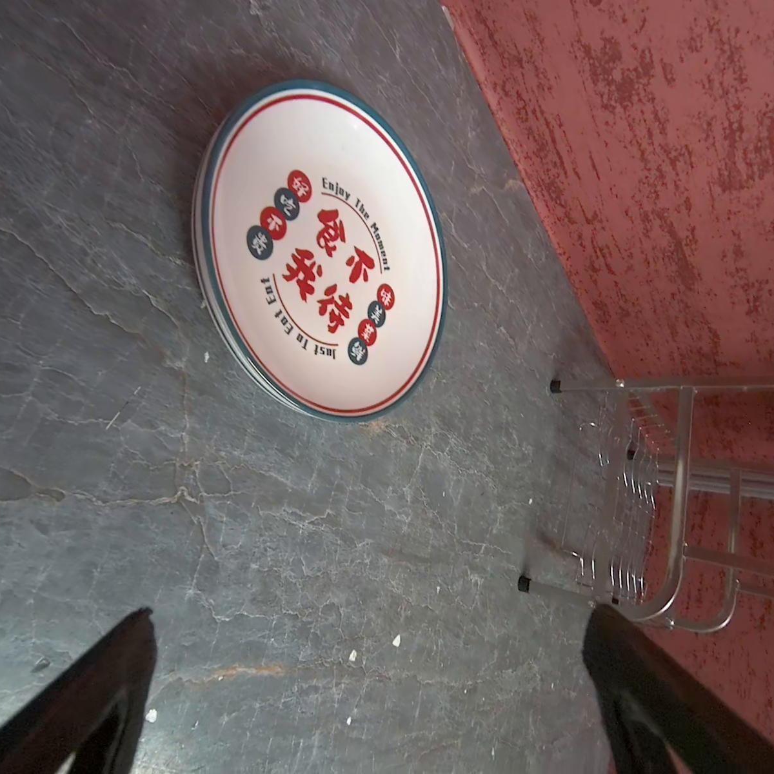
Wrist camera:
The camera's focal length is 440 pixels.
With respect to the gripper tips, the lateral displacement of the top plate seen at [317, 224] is 0.036m to the left.
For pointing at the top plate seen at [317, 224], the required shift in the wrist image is up.
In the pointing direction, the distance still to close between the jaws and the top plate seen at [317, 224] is 0.243m.
